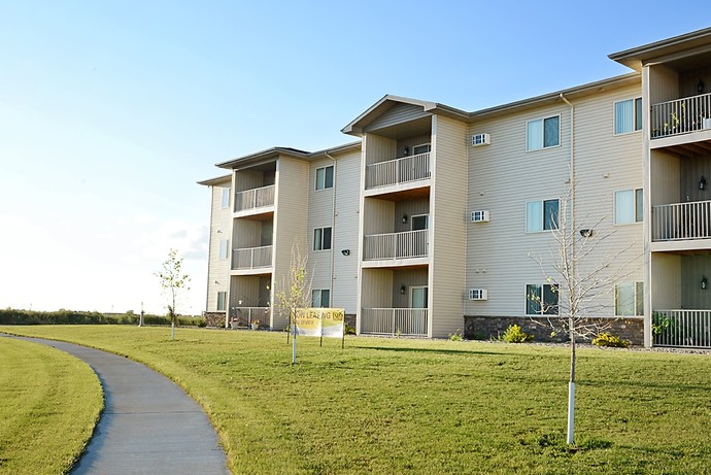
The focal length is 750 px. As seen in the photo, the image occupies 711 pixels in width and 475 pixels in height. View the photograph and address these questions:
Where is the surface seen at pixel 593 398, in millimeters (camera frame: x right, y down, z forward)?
(3401, 2303, 10655)

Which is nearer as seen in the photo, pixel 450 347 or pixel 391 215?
pixel 450 347

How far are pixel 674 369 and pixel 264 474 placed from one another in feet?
27.8

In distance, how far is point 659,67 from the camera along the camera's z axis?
2144cm

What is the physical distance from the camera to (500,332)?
25.6 meters

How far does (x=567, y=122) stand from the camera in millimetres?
24619

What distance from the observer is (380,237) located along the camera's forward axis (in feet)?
96.6

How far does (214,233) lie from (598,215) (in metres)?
23.9

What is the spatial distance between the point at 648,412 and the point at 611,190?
47.7ft

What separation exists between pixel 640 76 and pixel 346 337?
12.9 metres

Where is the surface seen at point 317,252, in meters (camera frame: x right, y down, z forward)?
(-1.72, 0.72, 34.37)

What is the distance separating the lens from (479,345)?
20442 millimetres

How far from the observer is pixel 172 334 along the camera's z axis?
27195mm

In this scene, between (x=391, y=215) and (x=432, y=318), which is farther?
(x=391, y=215)

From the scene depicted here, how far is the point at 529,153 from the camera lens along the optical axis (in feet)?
84.5

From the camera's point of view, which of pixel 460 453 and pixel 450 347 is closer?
pixel 460 453

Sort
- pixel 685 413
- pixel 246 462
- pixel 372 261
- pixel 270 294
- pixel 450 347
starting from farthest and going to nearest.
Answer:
pixel 270 294, pixel 372 261, pixel 450 347, pixel 685 413, pixel 246 462

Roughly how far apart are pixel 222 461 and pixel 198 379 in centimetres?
656

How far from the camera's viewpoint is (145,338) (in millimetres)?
27238

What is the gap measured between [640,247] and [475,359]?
30.3 feet

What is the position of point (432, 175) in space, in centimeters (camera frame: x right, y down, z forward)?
(274, -219, 2676)

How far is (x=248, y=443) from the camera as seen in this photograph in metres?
8.61

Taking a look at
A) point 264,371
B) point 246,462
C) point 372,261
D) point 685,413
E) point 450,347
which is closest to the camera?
point 246,462
